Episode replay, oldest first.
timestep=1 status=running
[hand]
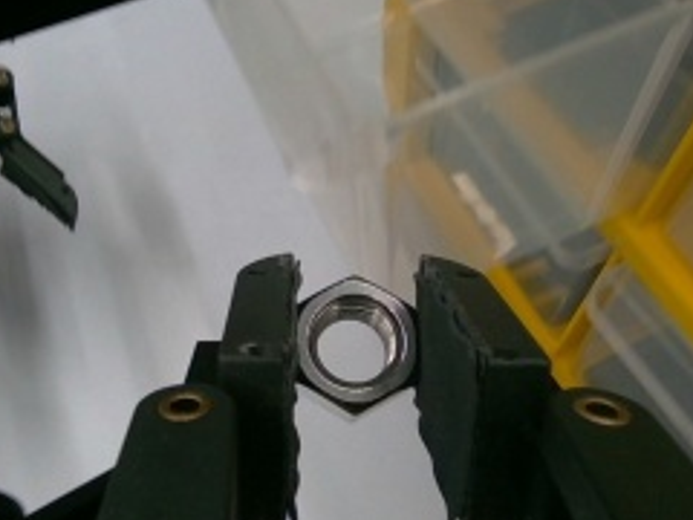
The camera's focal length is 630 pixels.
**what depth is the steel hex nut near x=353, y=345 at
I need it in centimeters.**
30.3

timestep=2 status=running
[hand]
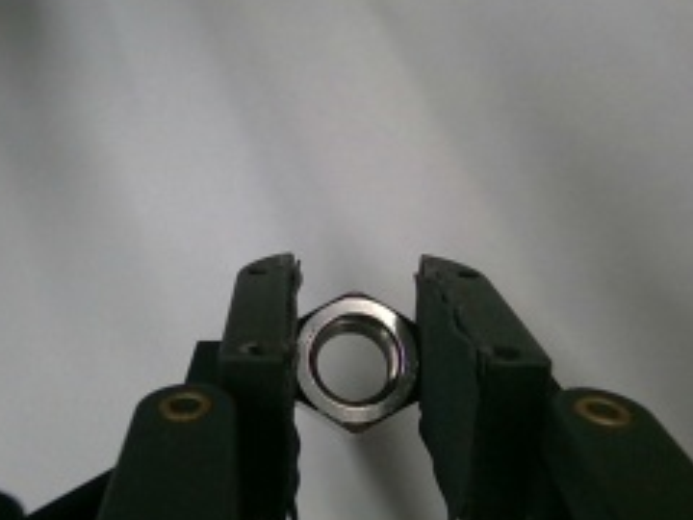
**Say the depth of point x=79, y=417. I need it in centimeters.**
13.2

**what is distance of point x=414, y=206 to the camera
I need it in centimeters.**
14.7

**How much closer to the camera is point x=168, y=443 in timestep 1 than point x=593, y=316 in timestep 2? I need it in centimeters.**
7.4

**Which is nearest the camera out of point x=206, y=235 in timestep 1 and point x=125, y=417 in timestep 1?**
point x=125, y=417 in timestep 1

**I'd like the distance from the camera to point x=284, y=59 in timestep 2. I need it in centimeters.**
16.4

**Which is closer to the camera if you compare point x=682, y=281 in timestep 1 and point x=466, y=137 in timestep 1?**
point x=466, y=137 in timestep 1

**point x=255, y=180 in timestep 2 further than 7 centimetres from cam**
yep

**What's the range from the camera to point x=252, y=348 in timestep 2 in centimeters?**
7.6

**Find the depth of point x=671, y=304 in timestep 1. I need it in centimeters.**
18.2

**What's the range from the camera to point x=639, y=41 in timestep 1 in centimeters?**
12.1

